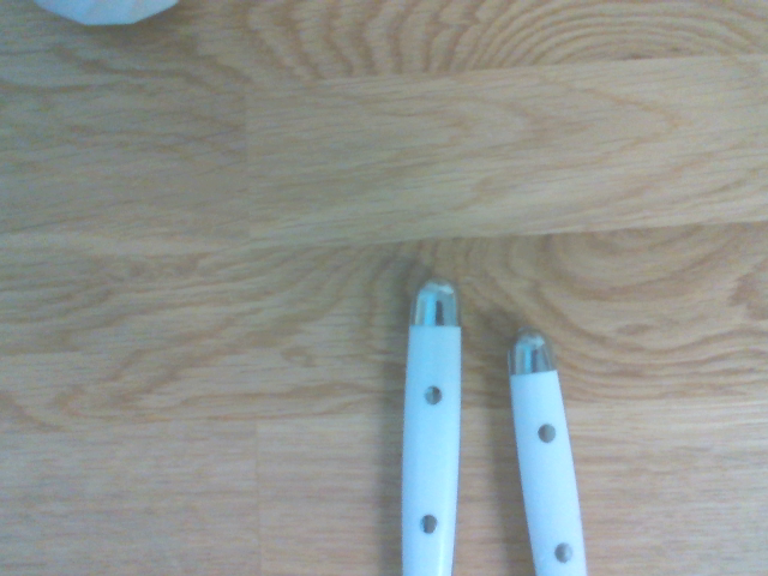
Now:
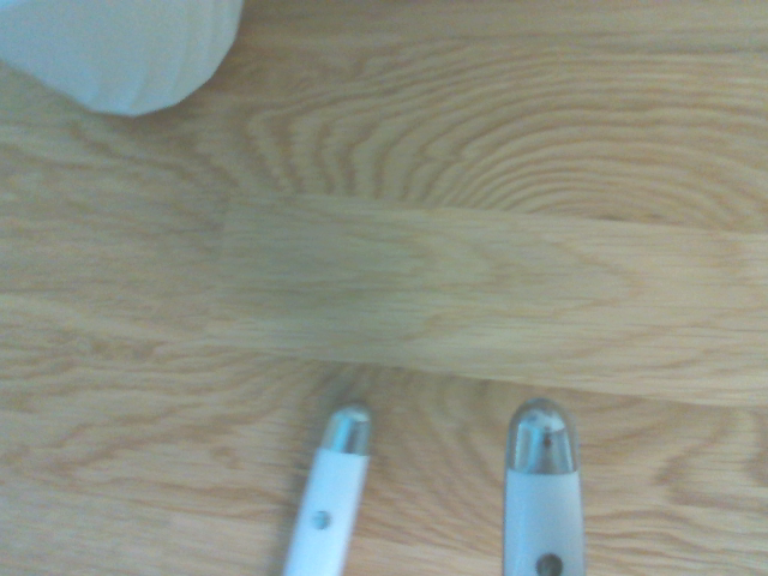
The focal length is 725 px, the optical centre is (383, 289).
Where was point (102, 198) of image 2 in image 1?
[109, 115]
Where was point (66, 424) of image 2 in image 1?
[116, 357]
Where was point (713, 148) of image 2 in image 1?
out of view
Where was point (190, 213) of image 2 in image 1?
[209, 116]
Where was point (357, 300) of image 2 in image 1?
[401, 178]
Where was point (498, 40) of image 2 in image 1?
out of view
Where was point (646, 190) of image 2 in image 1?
[664, 24]
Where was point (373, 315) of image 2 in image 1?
[420, 190]
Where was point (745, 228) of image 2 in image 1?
[759, 48]
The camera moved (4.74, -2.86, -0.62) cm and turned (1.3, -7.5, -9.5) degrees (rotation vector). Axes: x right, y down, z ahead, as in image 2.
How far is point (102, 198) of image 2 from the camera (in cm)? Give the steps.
Same point in image 1: (109, 115)
Lens distortion: small
Without the rotation = (109, 115) rotated by (-1.3, 7.5, 9.5) degrees = (243, 105)
Shift in x = 243 - 102 = 141 px
Pixels from centre = 243 - 383 = -140 px
Depth = (focal length × move right - pixels from centre × move ahead) / shift = (725 × 4.74 - (-140) × (-0.62)) / 141 = (3436.5 - 86.8) / 141 = 3349.7 / 141 = 23.8 cm
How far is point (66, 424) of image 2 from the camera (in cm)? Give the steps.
Same point in image 1: (116, 357)
Lens distortion: small
Without the rotation = (116, 357) rotated by (-1.3, 7.5, 9.5) degrees = (210, 335)
Shift in x = 210 - 66 = 144 px
Pixels from centre = 210 - 383 = -173 px
Depth = (focal length × move right - pixels from centre × move ahead) / shift = (725 × 4.74 - (-173) × (-0.62)) / 144 = (3436.5 - 107.26) / 144 = 3329.24 / 144 = 23.1 cm
